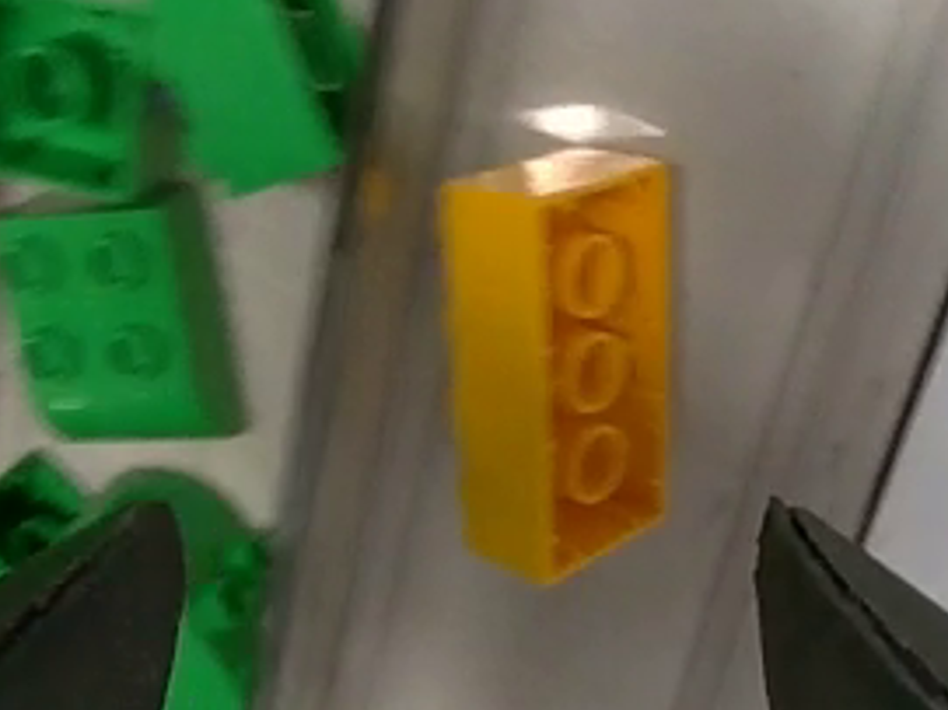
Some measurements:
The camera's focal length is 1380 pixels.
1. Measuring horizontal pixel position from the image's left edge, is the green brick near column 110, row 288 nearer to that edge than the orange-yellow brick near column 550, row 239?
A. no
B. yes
B
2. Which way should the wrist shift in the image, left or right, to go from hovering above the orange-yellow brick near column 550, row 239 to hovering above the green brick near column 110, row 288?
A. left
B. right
A
